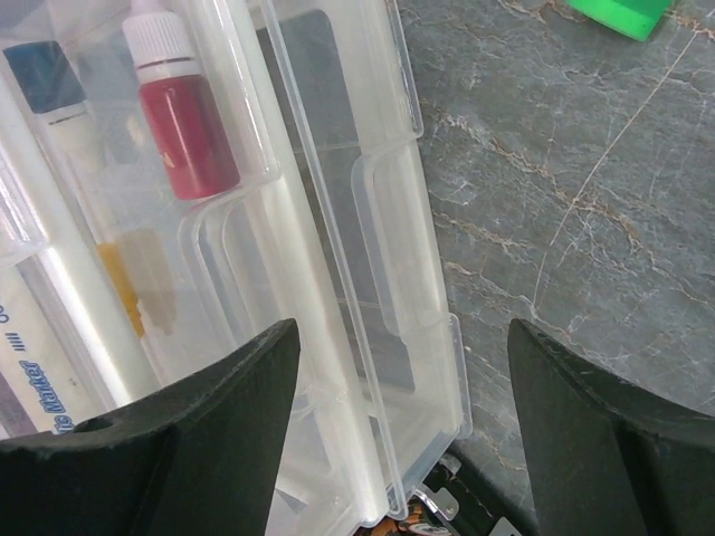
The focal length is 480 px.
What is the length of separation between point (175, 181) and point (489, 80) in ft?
0.370

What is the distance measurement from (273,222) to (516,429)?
16.0 centimetres

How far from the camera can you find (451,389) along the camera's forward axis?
9.38 inches

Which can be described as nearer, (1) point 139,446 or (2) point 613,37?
(1) point 139,446

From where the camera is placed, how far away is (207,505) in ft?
0.273

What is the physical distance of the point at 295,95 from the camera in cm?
16.4

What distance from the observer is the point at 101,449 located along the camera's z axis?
0.057 meters

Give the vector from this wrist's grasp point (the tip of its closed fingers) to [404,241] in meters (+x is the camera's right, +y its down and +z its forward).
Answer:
(0.006, -0.030, 0.053)

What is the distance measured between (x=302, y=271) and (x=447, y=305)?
8.5 centimetres

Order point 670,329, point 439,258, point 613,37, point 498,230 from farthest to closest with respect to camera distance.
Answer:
point 439,258 → point 498,230 → point 670,329 → point 613,37

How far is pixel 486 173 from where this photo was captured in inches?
7.39

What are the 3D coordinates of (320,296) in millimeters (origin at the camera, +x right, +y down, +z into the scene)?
(-12, 10, 172)

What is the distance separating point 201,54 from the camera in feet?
0.476

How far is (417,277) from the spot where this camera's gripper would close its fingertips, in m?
0.064

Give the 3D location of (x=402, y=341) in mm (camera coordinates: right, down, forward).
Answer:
(21, 32, 214)

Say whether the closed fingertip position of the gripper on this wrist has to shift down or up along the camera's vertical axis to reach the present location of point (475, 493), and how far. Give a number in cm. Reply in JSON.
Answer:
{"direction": "down", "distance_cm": 10.2}

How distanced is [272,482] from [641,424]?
0.088m

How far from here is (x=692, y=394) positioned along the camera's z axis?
16.6 cm

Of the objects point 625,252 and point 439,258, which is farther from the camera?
point 439,258

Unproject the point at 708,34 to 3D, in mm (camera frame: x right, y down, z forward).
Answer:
(97, -65, 123)

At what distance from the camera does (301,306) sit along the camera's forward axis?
6.76 inches

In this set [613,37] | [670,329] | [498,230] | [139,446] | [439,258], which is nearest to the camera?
[139,446]

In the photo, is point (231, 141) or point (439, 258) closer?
point (231, 141)

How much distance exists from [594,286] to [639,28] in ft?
0.295

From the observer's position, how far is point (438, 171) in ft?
0.666

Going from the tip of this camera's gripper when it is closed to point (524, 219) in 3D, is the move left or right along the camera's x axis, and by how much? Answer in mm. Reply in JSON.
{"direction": "right", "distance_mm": 51}

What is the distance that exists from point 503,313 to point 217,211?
0.127m
